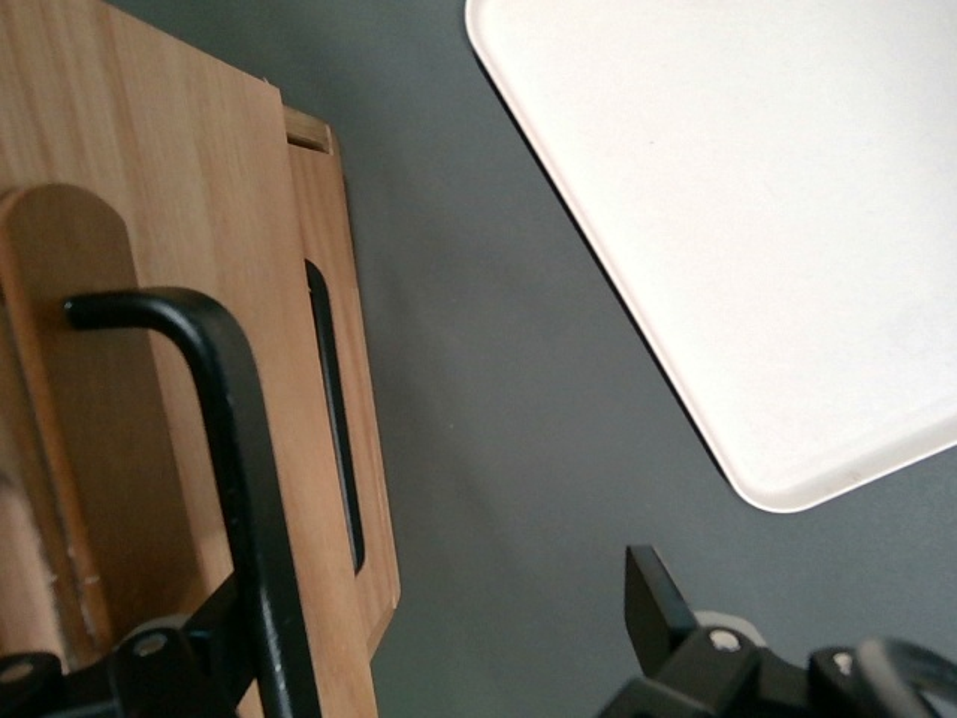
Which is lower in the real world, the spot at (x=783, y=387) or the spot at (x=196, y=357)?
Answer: the spot at (x=783, y=387)
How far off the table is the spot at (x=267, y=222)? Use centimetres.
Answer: 18.0 centimetres
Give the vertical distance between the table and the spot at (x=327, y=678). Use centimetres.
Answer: 22.9 centimetres
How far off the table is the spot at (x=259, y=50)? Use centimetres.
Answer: 0.0 centimetres
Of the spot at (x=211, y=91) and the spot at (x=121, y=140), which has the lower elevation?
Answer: the spot at (x=211, y=91)
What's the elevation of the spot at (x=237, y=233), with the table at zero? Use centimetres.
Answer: 19.9 centimetres
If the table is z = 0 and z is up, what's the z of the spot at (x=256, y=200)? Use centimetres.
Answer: 18.3 centimetres
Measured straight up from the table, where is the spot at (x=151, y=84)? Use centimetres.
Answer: 21.9 centimetres
